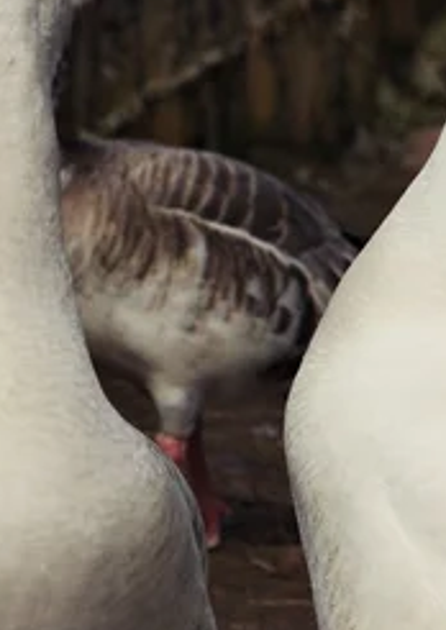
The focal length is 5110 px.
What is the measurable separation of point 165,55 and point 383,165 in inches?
49.1

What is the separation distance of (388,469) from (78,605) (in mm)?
842

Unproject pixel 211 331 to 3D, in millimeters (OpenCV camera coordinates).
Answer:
(-22, 32, 9918)

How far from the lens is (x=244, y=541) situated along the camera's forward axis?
1028 cm

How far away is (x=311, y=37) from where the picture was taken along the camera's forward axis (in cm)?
1367

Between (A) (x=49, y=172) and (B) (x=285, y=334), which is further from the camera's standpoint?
(B) (x=285, y=334)

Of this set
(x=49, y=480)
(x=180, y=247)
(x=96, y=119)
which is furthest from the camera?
(x=96, y=119)

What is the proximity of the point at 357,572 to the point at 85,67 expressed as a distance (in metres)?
5.30

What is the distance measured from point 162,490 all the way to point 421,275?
99 cm

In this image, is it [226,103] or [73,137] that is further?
[226,103]

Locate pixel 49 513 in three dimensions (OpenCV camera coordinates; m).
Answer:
(-0.20, 0.23, 5.92)

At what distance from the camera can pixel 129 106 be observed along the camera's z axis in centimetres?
1226

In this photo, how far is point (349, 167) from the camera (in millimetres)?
13542

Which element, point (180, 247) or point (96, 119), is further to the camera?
point (96, 119)

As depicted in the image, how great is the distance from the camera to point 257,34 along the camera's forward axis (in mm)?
13191

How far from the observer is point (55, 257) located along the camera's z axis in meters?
6.18

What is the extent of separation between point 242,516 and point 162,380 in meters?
0.63

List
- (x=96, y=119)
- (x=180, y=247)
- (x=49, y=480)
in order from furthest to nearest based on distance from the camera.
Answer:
(x=96, y=119) → (x=180, y=247) → (x=49, y=480)

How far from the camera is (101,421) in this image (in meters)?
6.12

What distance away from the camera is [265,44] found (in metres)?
13.3

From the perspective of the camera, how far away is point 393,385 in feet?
22.5

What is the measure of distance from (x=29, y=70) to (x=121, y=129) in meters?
5.95

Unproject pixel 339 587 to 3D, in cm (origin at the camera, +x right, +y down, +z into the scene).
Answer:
(15, 36, 676)
